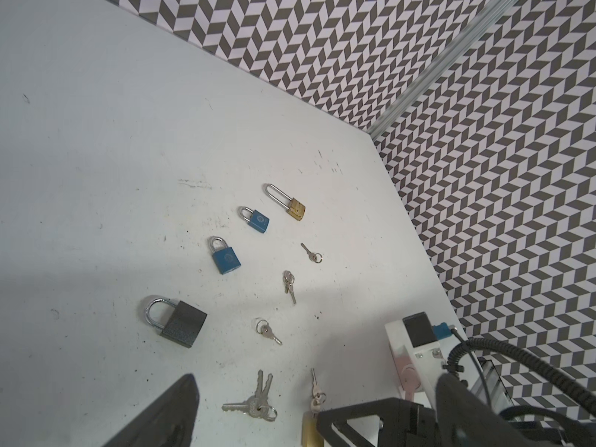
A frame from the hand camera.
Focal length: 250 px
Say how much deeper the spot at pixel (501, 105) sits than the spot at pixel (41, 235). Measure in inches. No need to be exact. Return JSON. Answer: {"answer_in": 15}
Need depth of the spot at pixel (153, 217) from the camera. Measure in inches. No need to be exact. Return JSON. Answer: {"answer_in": 11}
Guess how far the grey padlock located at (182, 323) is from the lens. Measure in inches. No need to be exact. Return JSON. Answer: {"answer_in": 9}
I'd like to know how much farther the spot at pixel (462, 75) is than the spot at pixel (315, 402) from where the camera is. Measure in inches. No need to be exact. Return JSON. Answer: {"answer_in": 16}
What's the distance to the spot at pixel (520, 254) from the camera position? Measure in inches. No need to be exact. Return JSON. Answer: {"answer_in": 22}
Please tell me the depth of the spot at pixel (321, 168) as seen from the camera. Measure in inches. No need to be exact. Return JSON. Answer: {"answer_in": 21}
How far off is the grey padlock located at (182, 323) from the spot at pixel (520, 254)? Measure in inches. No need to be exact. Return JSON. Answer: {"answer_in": 28}
